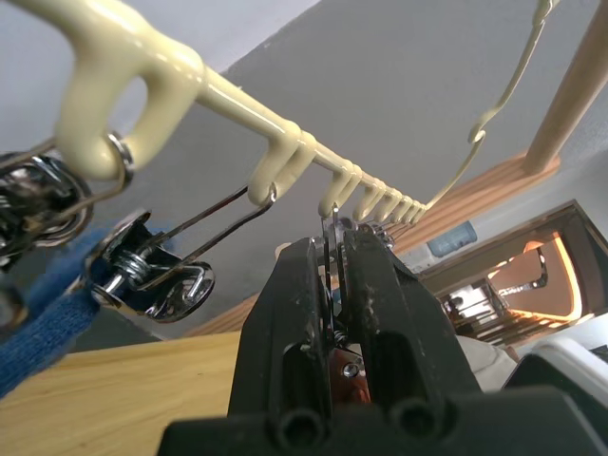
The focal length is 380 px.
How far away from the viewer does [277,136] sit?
0.090 m

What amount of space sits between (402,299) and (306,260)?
26 mm

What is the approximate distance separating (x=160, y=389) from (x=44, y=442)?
114 millimetres

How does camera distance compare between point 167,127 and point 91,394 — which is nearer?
point 167,127

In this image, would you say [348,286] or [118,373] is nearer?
[348,286]

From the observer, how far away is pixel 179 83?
0.067 metres

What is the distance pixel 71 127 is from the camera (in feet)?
0.208

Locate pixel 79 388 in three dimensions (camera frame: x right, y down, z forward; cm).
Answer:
(-17.4, 12.6, 29.0)

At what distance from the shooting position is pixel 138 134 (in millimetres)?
71

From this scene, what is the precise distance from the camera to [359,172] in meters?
0.121

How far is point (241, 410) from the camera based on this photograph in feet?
0.201

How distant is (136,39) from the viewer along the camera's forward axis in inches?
2.35

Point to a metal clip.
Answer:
(330, 249)

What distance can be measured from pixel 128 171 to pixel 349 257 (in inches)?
1.91

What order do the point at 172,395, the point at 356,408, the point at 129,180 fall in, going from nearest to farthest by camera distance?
the point at 356,408 → the point at 129,180 → the point at 172,395

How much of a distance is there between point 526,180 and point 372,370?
49.1cm

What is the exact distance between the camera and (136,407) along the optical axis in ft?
1.082

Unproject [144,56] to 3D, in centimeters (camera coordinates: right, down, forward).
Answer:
(-2.6, -2.8, 6.1)
